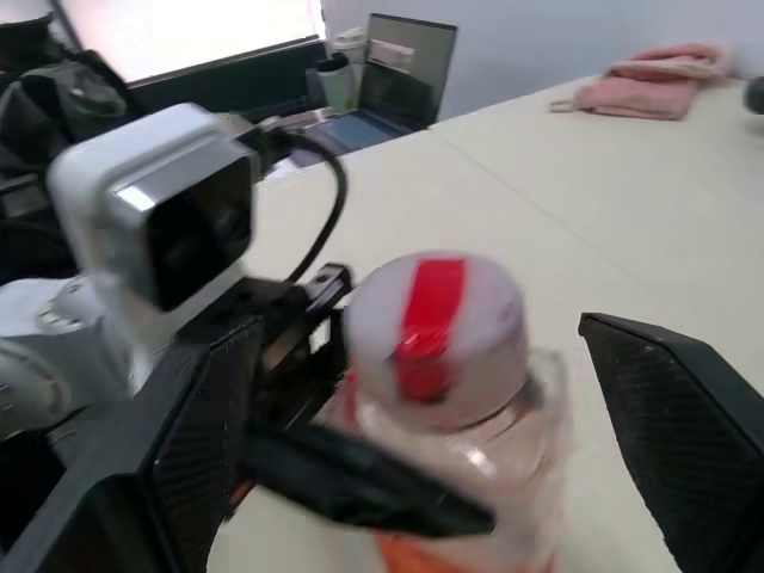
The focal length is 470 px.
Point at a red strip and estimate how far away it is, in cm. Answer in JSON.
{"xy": [438, 279], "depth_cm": 9.6}
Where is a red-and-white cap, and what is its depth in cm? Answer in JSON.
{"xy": [436, 319], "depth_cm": 8.7}
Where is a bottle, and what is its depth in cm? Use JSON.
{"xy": [447, 388], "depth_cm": 8.7}
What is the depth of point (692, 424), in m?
0.068
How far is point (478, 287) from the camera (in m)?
0.094
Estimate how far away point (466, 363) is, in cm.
8.5
